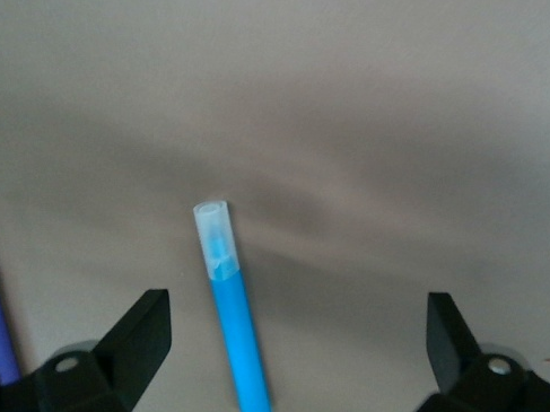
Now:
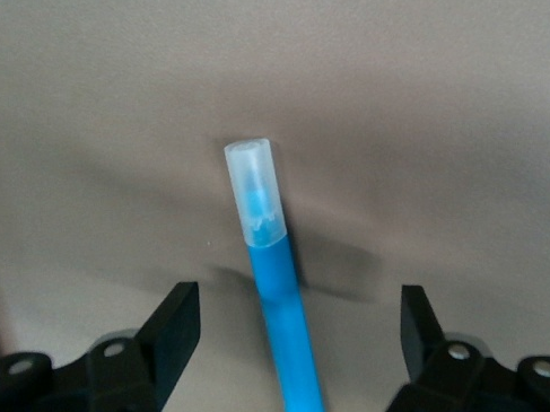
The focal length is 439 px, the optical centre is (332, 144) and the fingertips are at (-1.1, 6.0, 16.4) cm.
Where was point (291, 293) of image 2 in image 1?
[243, 312]
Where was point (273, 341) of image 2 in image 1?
[231, 352]
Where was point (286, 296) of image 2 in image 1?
[239, 314]
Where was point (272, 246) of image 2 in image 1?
[228, 279]
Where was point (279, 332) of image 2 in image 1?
[234, 344]
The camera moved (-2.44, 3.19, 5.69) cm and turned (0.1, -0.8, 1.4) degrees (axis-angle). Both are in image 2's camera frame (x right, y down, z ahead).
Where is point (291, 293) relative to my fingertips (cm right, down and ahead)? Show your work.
In image 1: (243, 312)
Lens distortion: small
Corrected for the turn = (243, 312) rotated by (-0.1, 0.8, -1.4) degrees = (253, 314)
Shift in x = 253 - 291 = -38 px
Pixels from centre = 253 - 332 = -79 px
Depth = (focal length * move right - pixels from centre * move ahead) / shift = (439 * (-2.44) - (-79) * 5.69) / (-38) = (-1071.16 - (-449.51)) / (-38) = -621.65 / (-38) = 16.4 cm
Right of the camera = (x - centre x) * depth / focal length = (291 - 332) * 16.4 / 439 = -1.5 cm
Down from the camera = (y - centre y) * depth / focal length = (293 - 144) * 16.4 / 439 = 5.6 cm
From the fingertips = (right, down, depth) - fingertips = (-1.5, 5.6, 16.4) - (-1.1, 6.0, 16.4) = (-0.4, -0.4, 0.0) cm
Would closing now pinch that exact spot? yes
